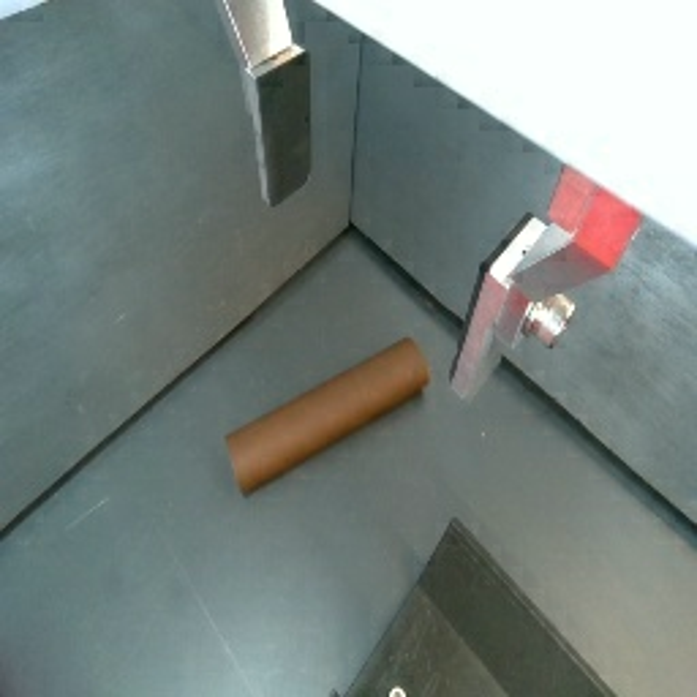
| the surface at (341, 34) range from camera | 39.0 cm. |
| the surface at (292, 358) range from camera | 35.0 cm. |
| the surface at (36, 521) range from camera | 28.9 cm. |
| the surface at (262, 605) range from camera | 26.4 cm. |
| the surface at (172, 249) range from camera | 32.8 cm. |
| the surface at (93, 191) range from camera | 29.9 cm. |
